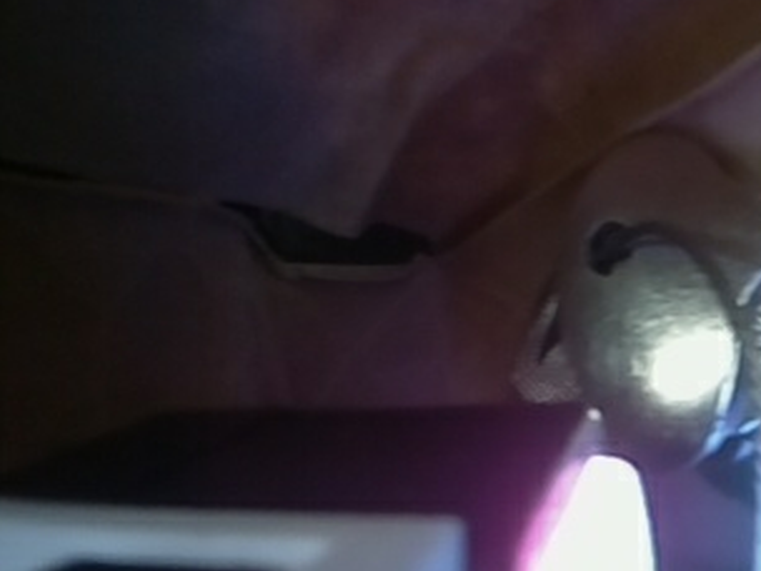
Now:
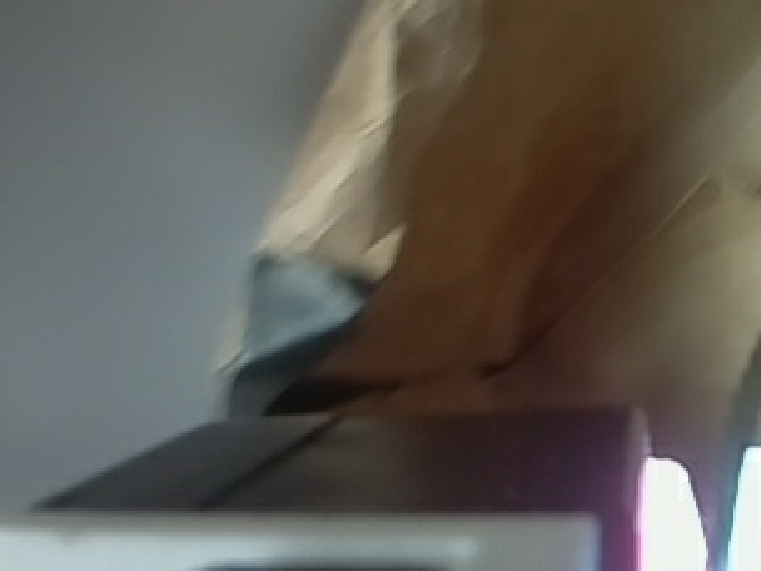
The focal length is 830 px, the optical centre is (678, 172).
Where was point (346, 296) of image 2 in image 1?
moved
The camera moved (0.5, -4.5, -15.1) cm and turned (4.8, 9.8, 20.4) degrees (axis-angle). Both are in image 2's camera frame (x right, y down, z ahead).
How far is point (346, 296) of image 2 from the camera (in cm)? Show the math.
Same point in image 1: it moved, so can't triangulate
Depth ~ 13.9 cm
